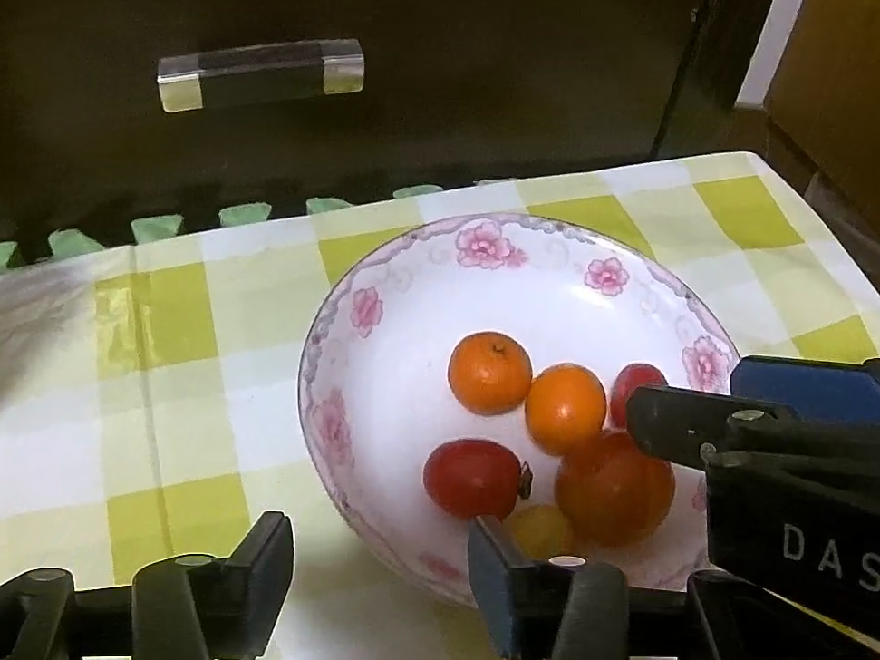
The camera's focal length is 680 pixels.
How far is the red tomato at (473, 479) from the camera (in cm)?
23.5
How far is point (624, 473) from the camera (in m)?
0.21
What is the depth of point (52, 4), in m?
0.23
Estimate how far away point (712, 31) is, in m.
0.29
